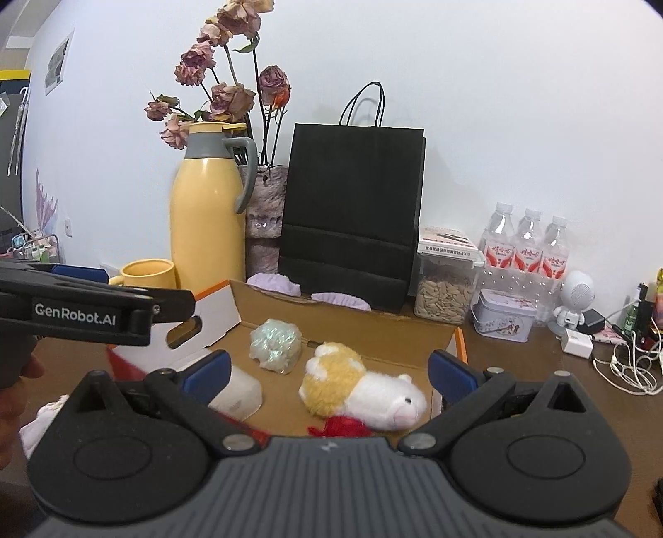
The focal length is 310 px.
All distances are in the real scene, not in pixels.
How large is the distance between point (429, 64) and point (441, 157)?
207 millimetres

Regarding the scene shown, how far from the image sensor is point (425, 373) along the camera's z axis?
37.3cm

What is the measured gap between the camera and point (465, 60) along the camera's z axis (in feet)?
1.56

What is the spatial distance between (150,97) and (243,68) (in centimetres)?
40.0

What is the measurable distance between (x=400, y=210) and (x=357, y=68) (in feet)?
1.14

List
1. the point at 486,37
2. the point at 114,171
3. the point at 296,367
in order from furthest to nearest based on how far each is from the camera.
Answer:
1. the point at 114,171
2. the point at 486,37
3. the point at 296,367

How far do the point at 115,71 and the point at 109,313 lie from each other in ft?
4.33

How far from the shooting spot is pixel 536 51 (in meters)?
0.41

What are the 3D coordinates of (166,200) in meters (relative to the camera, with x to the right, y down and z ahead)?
(-0.505, -0.236, 0.837)

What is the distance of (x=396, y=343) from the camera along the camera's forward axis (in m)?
0.38

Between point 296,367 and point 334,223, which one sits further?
point 334,223

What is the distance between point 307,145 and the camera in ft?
1.78

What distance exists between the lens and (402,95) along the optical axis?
0.55 m

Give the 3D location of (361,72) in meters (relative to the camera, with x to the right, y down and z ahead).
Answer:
(0.065, -0.439, 0.558)

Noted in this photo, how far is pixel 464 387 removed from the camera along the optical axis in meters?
0.10

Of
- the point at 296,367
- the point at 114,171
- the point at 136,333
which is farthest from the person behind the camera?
the point at 114,171

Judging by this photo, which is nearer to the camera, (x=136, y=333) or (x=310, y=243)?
(x=136, y=333)

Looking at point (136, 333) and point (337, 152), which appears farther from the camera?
point (337, 152)

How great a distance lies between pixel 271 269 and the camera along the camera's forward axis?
2.121ft

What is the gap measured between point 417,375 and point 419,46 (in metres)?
0.63

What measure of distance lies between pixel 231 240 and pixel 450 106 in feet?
1.63

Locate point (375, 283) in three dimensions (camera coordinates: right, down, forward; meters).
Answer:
(0.080, 0.012, 0.554)

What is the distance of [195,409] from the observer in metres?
0.07
